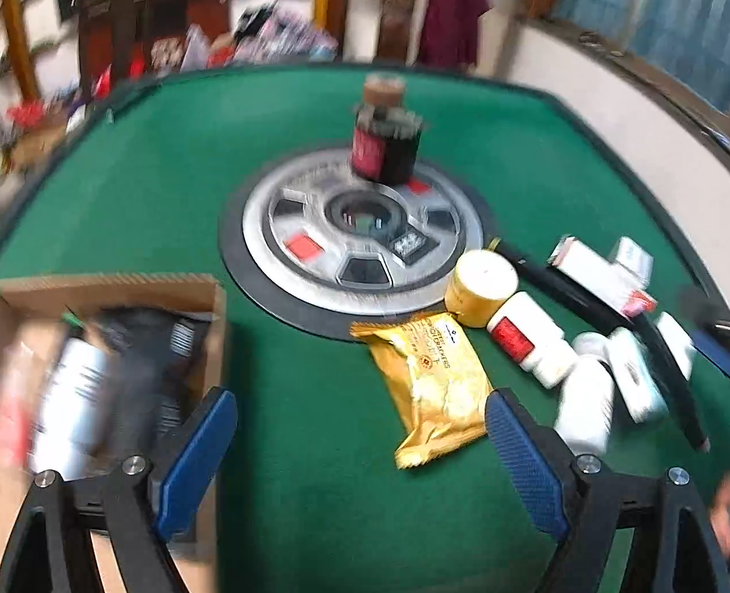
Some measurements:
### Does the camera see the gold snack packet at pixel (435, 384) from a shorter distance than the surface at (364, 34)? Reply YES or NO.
YES

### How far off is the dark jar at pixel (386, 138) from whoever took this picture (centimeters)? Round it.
26

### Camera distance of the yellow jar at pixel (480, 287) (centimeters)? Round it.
20

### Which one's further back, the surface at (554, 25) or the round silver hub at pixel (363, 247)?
surface at (554, 25)

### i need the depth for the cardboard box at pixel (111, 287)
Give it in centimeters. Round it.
16

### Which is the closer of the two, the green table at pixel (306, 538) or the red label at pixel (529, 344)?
green table

